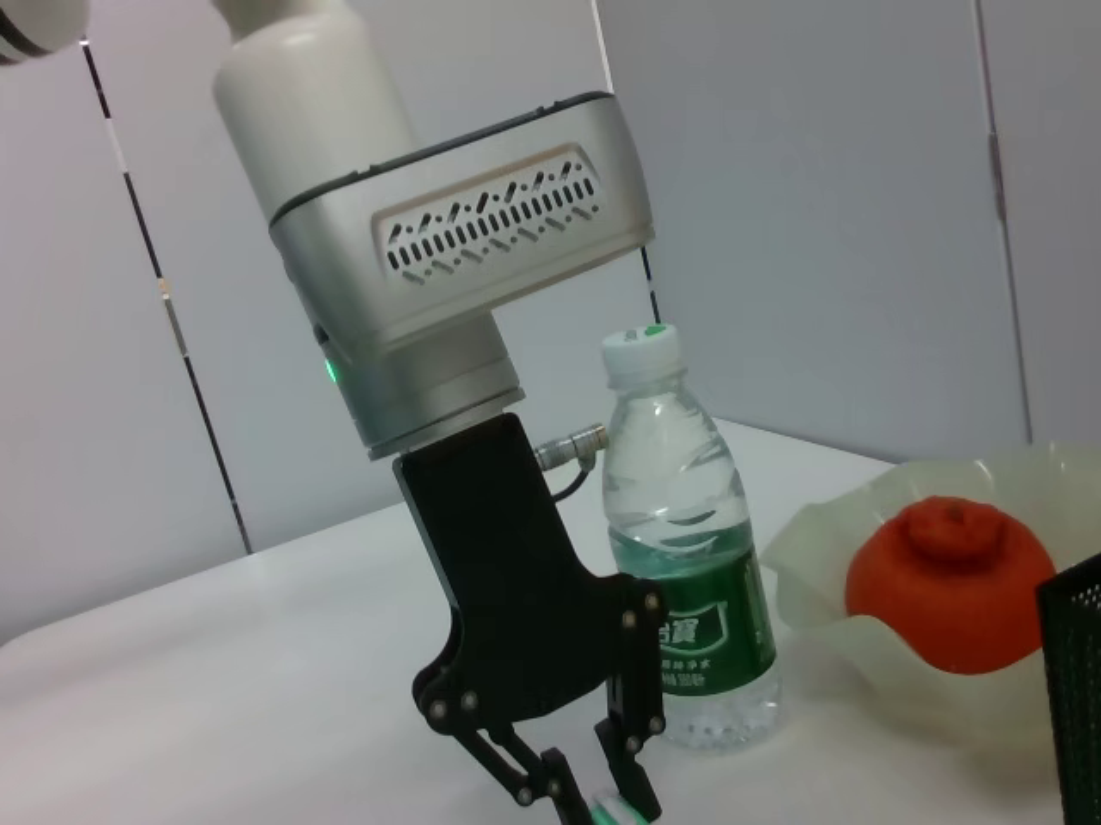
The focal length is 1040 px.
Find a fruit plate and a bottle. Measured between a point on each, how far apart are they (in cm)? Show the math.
Fruit plate: pixel (826, 550), depth ≈ 51.2 cm
Bottle: pixel (680, 550), depth ≈ 41.9 cm
Offset in the image plane ≈ 8.3 cm
Depth offset = 51.2 − 41.9 = 9.3 cm
Distance = √(offset in the image plane² + depth offset²) = √(8.3² + 9.3²) = 12.5 cm
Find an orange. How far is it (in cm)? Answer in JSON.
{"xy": [947, 576], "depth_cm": 44.6}
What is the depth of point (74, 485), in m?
0.813
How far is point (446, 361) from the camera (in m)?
0.316
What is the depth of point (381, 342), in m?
0.288
